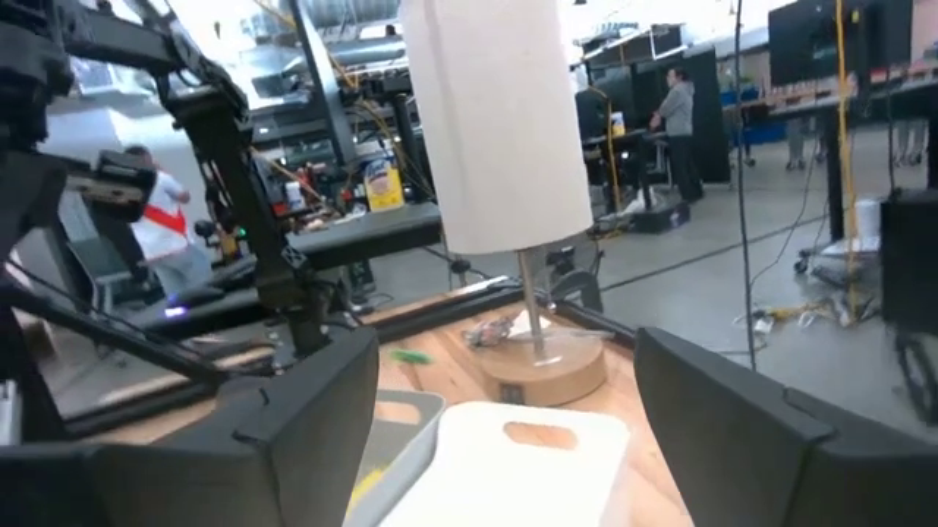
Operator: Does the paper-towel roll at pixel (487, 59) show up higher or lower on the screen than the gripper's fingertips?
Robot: higher
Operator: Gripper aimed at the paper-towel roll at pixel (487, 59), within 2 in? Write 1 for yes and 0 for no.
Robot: 0
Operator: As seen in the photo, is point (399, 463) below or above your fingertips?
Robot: below
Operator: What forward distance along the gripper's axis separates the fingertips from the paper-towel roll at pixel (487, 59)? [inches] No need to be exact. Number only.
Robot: 13
